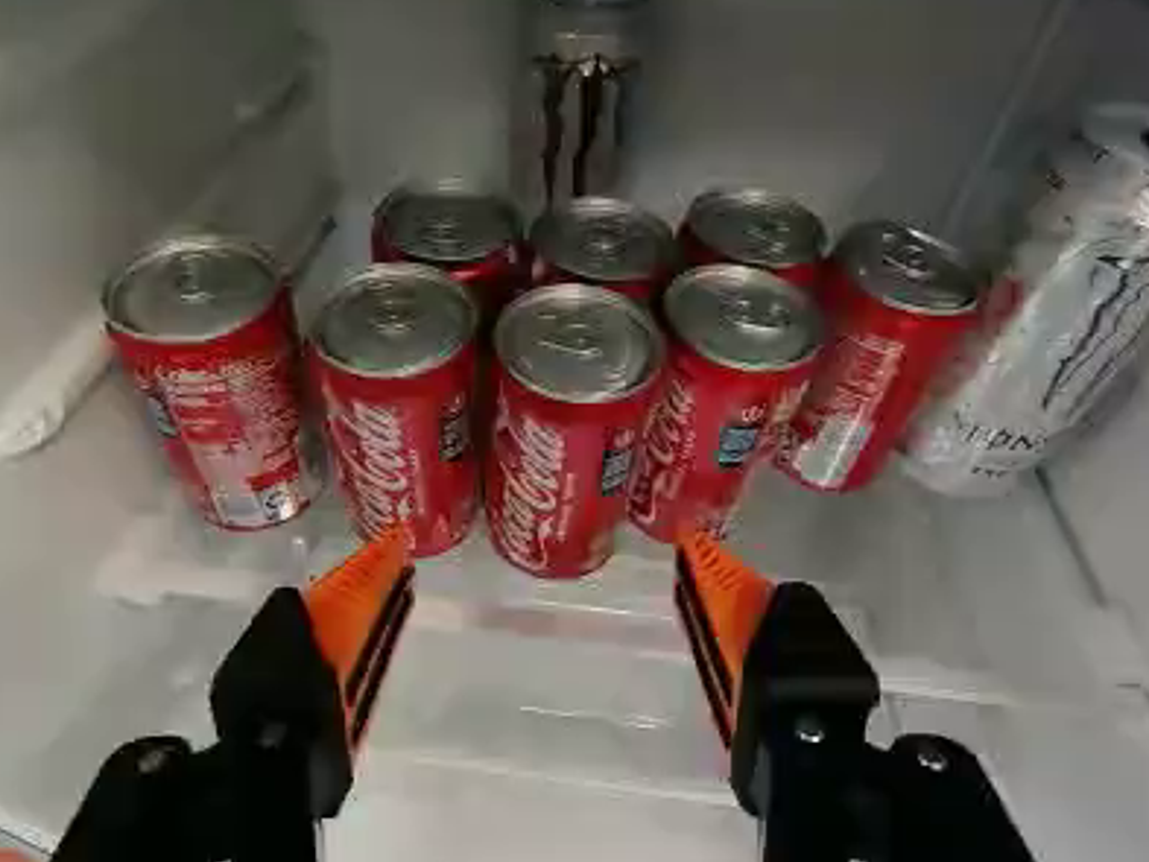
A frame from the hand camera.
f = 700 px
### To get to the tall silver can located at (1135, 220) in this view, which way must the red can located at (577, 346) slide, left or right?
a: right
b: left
a

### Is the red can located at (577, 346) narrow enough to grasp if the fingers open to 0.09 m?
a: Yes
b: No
a

